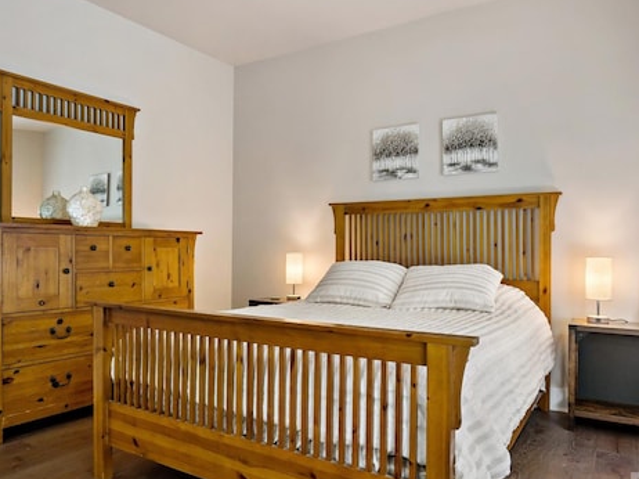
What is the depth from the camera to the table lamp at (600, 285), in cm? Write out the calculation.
Edge pixels: (598, 256), (598, 322)
Real span across the view: about 39.7 cm
Apparent span = 322 - 256 = 66 px
Focal length: about 500 px
Depth = focal length * real span / apparent span = 500 * 39.7 / 66 = 300.8 cm
